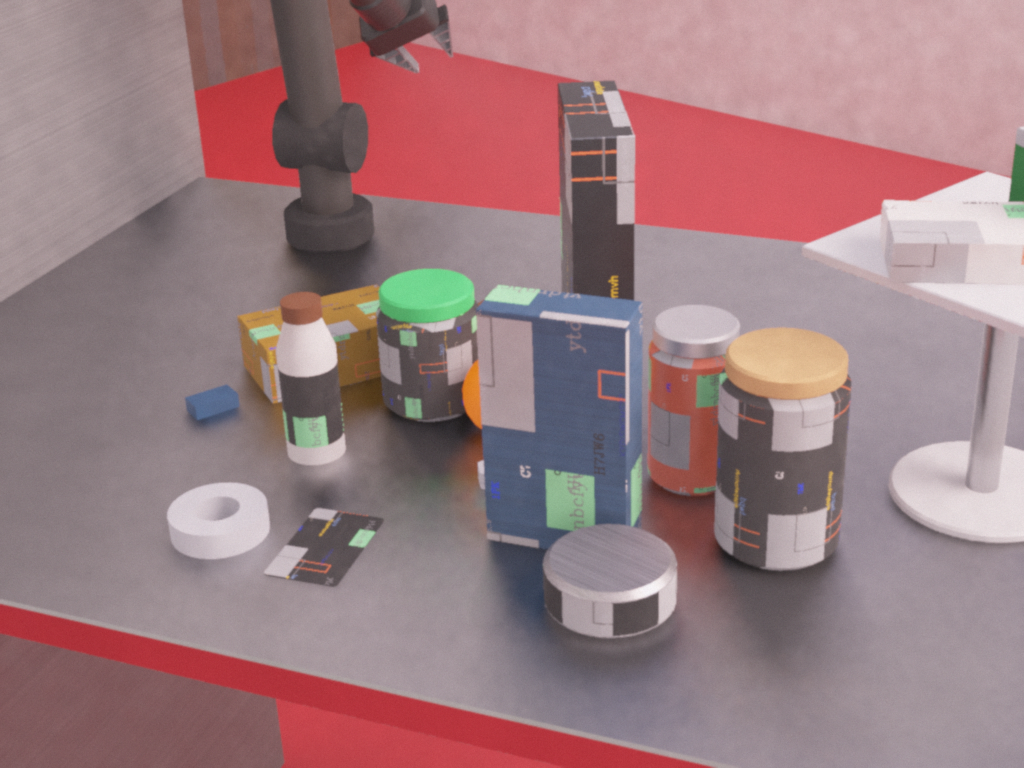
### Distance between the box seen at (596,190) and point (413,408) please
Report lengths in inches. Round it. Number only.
9

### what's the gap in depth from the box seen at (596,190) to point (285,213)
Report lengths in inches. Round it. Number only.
14

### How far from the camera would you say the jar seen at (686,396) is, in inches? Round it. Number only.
41

